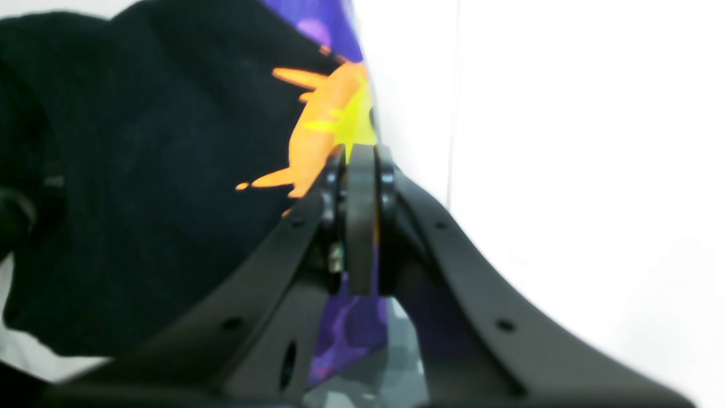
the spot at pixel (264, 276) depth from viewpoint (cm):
6.8
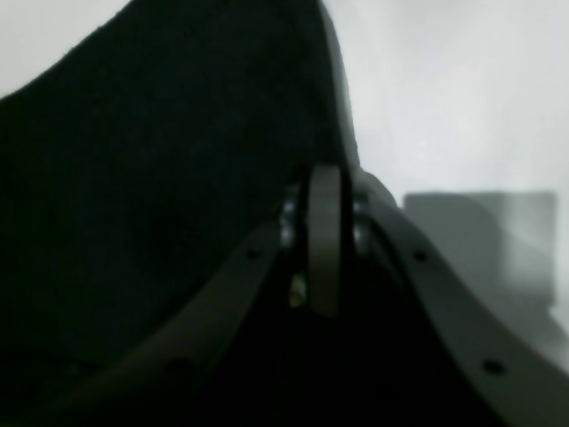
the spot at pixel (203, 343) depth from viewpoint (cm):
6.4
